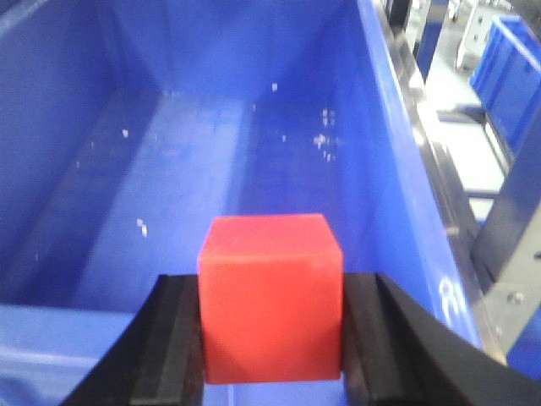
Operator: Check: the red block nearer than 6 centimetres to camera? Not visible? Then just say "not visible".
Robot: no
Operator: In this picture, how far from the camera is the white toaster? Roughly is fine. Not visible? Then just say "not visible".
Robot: not visible
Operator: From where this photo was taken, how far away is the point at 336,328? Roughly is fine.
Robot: 10 centimetres
